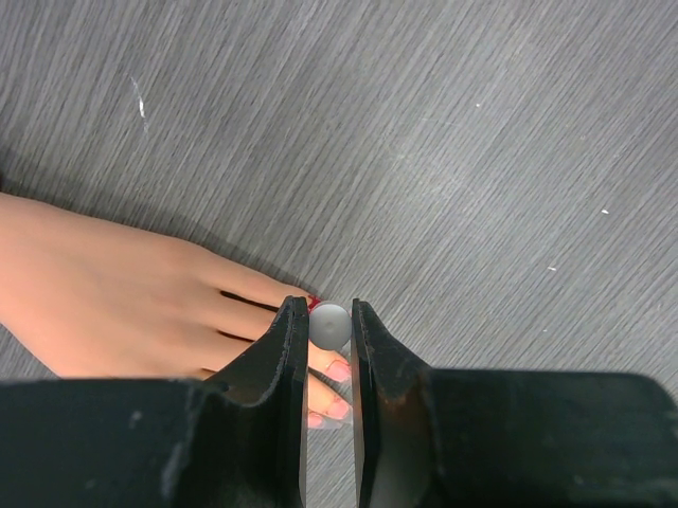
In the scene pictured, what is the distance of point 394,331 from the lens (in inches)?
8.18

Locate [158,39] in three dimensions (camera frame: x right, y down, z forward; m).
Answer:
(-0.076, -0.090, 0.172)

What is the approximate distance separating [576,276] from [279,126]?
15.6 centimetres

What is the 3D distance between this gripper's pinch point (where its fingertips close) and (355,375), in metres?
0.054

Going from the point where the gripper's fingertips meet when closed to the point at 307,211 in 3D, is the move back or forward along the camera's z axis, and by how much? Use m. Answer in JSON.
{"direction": "forward", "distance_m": 0.042}

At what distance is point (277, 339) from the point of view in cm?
10.0

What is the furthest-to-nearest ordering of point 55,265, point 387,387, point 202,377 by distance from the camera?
point 202,377 > point 55,265 > point 387,387

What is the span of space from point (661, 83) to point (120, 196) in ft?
0.796

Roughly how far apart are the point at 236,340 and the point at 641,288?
0.195 meters

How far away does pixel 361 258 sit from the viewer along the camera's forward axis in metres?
0.197

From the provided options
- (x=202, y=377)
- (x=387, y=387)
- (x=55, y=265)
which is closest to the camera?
(x=387, y=387)

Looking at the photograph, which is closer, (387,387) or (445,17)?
(387,387)

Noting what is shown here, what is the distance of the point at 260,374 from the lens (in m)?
0.079

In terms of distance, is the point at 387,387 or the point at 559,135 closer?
the point at 387,387

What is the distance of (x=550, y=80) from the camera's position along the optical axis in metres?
0.175

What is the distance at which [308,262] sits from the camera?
0.198 metres

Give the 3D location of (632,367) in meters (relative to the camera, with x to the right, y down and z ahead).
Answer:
(0.151, 0.058, 0.212)

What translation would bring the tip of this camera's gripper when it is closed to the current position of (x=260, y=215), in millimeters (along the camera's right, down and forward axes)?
(-33, -37, 43)

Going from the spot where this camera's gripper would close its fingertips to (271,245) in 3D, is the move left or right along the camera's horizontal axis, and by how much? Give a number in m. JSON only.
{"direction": "left", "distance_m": 0.029}

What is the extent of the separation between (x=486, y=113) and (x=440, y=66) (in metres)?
0.029

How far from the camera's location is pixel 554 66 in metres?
0.173

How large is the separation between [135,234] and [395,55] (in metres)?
0.133

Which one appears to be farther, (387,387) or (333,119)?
(333,119)

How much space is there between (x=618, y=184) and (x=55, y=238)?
243mm

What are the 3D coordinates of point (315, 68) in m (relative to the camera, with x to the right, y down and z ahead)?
(-0.010, -0.079, 0.174)

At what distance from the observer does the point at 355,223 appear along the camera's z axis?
0.632 feet

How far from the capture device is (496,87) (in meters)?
0.176
